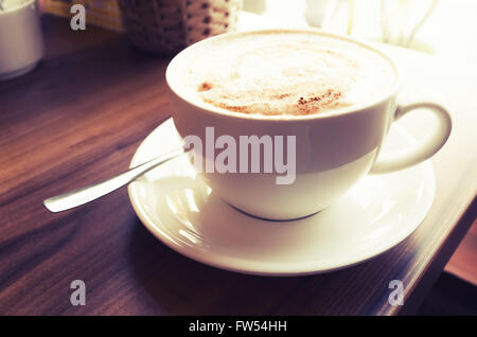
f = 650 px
2.4 inches of clearance, enough for the cup handle located at <419, 148>? Answer yes or no.
Answer:
yes
So which is larger, the white saucer located at <277, 240> or else the cappuccino located at <286, 74>?
Answer:
white saucer
Judging by the image, how wide do you think the white coffee cup located at <315, 144> is (inches)? Number only.
Answer:
4.6
